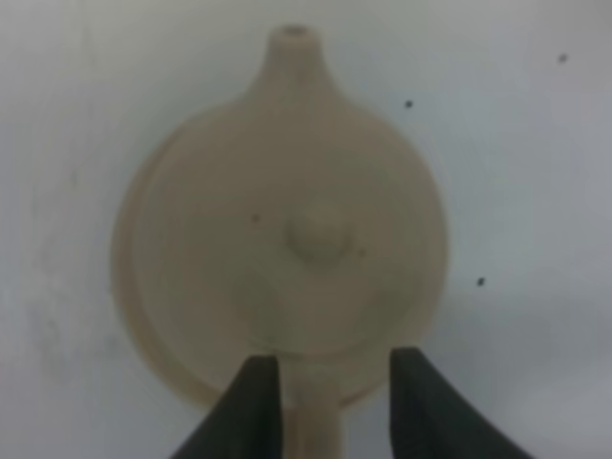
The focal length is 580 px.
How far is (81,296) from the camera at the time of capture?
0.198 m

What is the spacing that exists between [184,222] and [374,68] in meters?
0.096

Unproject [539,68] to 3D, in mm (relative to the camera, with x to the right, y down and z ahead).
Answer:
(96, -67, 244)

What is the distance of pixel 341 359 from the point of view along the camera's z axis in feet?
0.673

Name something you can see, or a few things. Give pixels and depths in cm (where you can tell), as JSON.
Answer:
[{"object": "loop handle", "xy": [312, 415]}, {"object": "teapot", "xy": [286, 240], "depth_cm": 20.6}]

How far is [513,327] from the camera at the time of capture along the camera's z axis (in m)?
0.230

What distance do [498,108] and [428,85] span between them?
31mm

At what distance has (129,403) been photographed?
0.198 m

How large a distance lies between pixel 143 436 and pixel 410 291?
0.106 m

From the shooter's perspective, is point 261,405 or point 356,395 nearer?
point 261,405

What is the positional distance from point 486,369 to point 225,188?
4.77 inches

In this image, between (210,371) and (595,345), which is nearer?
(210,371)

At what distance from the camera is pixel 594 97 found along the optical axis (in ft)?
0.813

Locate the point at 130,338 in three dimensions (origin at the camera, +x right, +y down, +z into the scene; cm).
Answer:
(-6.0, 3.7, 19.9)

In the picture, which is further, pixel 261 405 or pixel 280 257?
pixel 280 257

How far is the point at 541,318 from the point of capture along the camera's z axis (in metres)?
0.233

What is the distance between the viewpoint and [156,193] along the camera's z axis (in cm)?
20.3

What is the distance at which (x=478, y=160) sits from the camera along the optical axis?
0.235 metres
